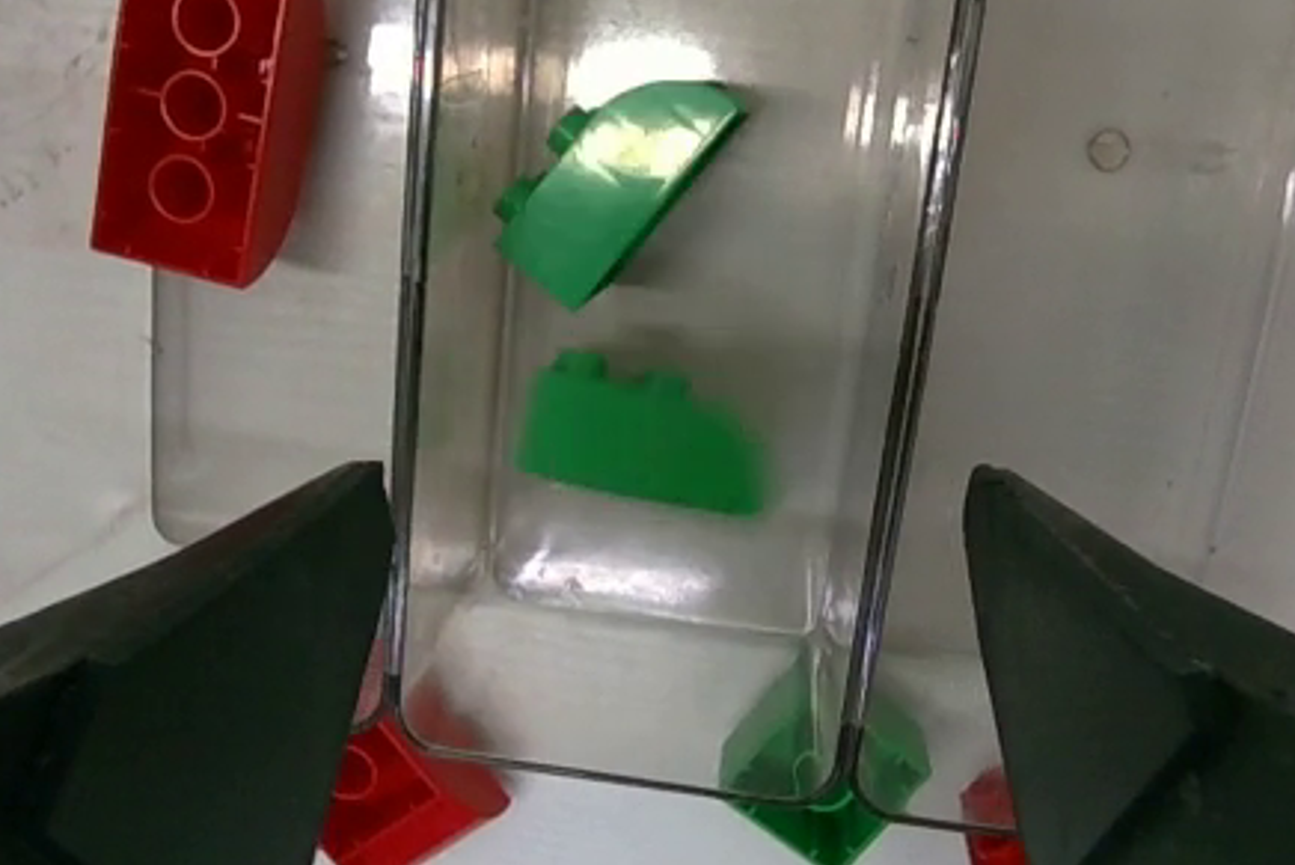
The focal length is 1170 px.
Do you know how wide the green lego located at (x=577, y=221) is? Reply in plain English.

The green lego located at (x=577, y=221): about 26 millimeters.

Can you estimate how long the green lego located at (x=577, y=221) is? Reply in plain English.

I'd say 45 millimeters.

